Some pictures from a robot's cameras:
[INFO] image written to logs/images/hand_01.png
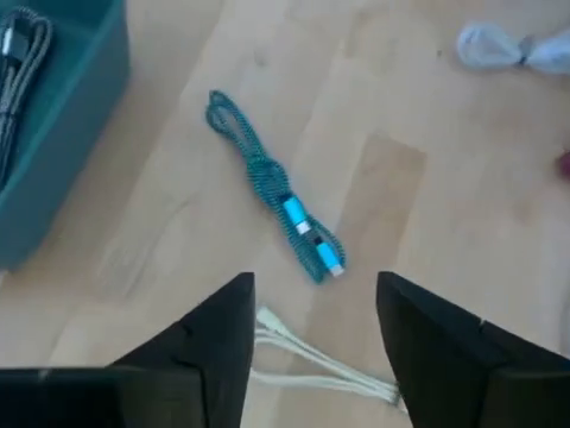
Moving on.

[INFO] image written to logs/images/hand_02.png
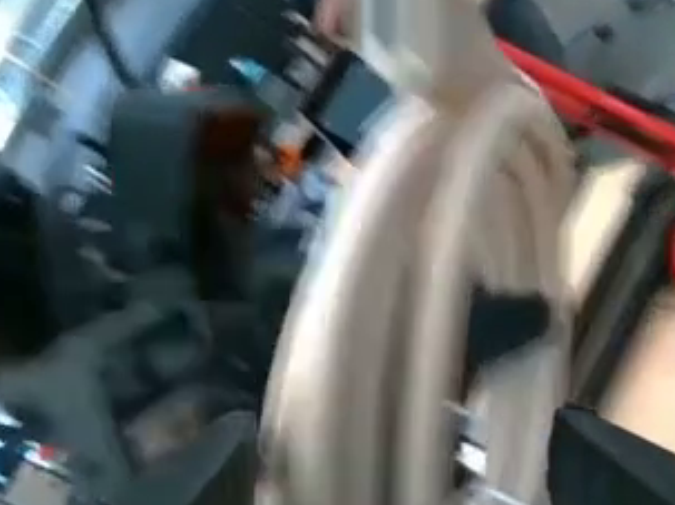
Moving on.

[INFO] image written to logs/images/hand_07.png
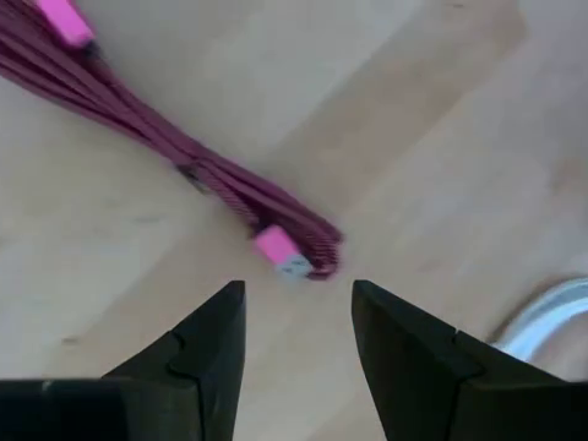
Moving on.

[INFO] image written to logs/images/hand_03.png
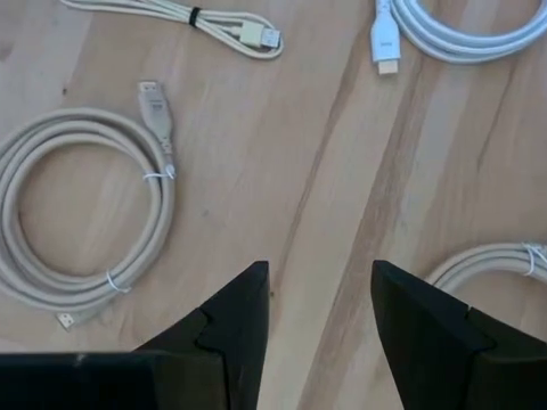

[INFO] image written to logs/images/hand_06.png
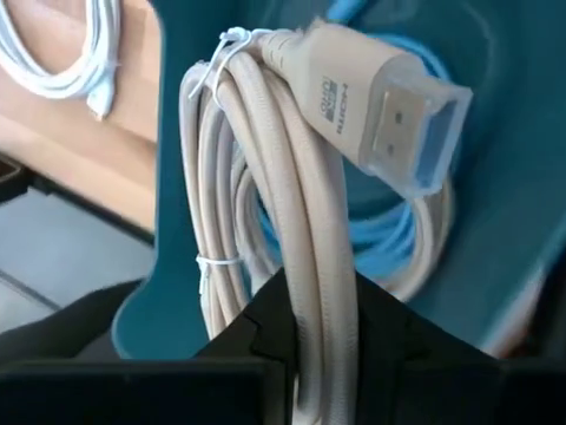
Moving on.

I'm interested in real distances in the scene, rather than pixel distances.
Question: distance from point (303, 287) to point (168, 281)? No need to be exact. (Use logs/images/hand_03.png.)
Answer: 0.10 m

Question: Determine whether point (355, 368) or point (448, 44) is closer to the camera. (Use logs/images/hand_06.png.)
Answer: Point (355, 368)

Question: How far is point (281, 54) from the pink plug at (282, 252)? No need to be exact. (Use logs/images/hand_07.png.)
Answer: 0.08 m

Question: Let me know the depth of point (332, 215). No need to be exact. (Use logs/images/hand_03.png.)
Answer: 0.27 m

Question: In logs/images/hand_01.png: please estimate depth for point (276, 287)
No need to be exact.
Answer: 0.26 m

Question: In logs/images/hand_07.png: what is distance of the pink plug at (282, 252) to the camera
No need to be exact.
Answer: 0.17 m

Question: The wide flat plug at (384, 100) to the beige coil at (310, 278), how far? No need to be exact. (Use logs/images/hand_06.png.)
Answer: 0.04 m

